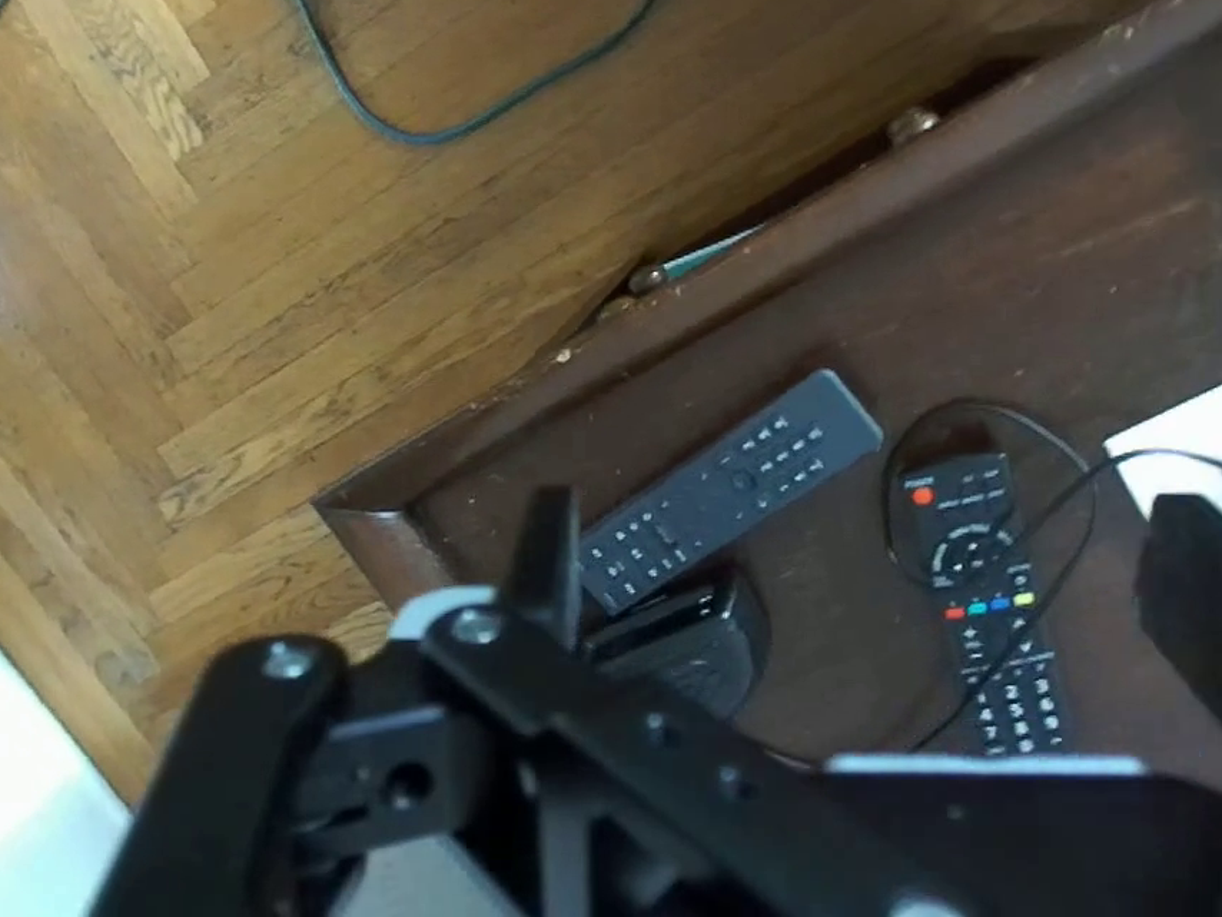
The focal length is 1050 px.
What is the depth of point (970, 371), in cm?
48.6
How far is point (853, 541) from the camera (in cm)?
52.3
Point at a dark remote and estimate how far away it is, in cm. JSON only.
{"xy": [804, 439], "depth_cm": 48.2}
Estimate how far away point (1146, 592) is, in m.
0.160
